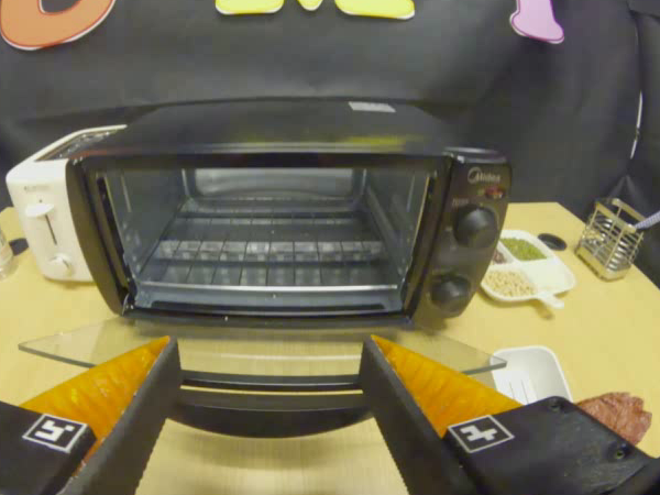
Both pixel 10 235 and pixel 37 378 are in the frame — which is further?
pixel 10 235

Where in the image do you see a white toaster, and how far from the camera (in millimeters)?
(47, 209), 271 millimeters

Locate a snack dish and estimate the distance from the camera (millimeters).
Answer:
(529,265), 434 millimeters

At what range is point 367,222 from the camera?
449mm

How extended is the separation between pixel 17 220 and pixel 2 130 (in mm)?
216

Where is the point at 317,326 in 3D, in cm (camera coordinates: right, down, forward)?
(-1.0, 8.2, 31.7)

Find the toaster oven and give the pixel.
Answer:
(265, 216)

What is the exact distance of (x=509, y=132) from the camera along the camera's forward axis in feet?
2.084

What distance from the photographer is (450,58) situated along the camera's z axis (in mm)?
538

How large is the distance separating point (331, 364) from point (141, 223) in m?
0.231

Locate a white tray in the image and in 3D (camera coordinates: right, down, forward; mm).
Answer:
(531, 373), at (191, 137, 267)

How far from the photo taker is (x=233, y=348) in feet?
1.013

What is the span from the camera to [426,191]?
0.261 meters

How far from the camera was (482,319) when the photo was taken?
0.366 metres

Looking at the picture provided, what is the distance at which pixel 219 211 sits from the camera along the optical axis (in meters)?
0.445

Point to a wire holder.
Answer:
[608,238]

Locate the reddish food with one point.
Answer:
(618, 411)

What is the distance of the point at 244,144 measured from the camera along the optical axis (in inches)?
8.73

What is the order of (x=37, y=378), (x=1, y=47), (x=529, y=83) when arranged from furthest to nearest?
(x=529, y=83) > (x=1, y=47) > (x=37, y=378)

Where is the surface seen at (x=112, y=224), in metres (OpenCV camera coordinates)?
(-0.172, -0.017, 0.245)

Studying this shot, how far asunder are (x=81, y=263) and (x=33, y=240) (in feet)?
0.231

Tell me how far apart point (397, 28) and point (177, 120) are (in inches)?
17.83

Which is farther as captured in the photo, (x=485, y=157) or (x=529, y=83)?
(x=529, y=83)
